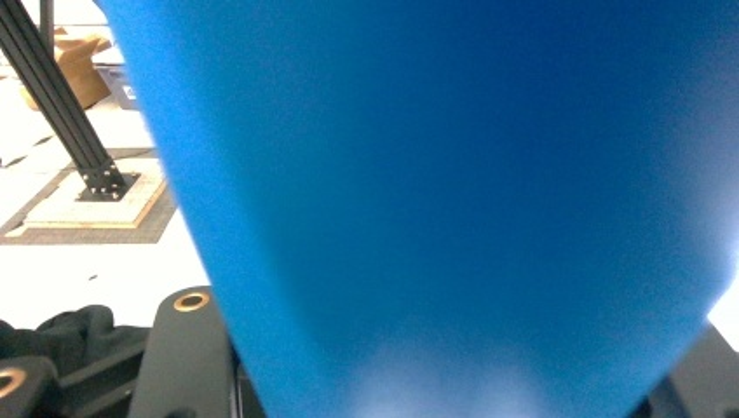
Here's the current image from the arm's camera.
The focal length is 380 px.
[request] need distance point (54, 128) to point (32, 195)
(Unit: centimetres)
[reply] 40.1 centimetres.
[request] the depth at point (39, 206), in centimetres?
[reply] 128.4 centimetres.
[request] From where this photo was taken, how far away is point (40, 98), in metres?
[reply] 1.057 metres.
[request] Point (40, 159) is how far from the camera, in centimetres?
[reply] 152.9 centimetres.
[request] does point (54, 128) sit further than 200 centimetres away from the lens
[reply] Nope.
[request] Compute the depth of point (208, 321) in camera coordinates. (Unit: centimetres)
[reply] 7.4 centimetres.
